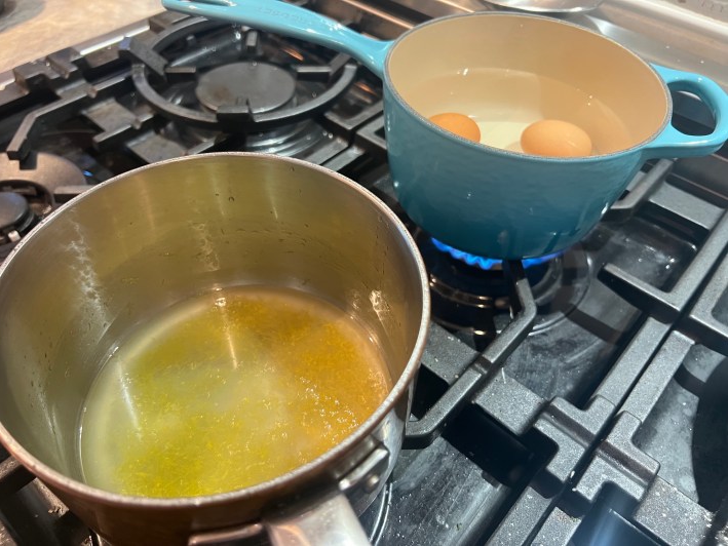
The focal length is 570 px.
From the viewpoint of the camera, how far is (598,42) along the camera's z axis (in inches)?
20.0

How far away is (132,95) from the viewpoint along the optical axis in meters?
0.63

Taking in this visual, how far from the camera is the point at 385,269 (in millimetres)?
399

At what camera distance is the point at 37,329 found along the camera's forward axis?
373 mm

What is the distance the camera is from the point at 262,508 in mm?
229

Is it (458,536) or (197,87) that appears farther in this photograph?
(197,87)

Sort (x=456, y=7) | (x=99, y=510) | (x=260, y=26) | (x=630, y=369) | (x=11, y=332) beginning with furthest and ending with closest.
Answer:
(x=456, y=7) > (x=260, y=26) > (x=630, y=369) > (x=11, y=332) > (x=99, y=510)

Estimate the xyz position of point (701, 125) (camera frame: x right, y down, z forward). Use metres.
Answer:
(0.34, -0.15, 0.57)

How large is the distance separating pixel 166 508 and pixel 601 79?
1.65ft

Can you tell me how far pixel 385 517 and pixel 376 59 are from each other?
1.20ft

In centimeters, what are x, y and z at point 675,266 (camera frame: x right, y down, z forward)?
(29, -1, 53)

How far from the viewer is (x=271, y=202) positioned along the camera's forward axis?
0.45 meters

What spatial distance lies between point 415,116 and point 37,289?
278mm

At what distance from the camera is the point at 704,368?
47cm

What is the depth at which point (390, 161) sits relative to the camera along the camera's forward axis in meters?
0.47

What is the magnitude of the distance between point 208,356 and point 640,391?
0.33 m

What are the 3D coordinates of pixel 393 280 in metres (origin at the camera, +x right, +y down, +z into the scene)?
(0.02, 0.01, 0.39)

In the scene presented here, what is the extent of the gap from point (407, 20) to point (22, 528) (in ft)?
2.13

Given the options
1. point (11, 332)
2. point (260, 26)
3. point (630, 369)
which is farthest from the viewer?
point (260, 26)

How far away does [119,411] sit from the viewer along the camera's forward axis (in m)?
0.43

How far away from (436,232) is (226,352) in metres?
0.20

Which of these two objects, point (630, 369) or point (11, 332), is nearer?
point (11, 332)

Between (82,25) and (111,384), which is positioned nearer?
(111,384)
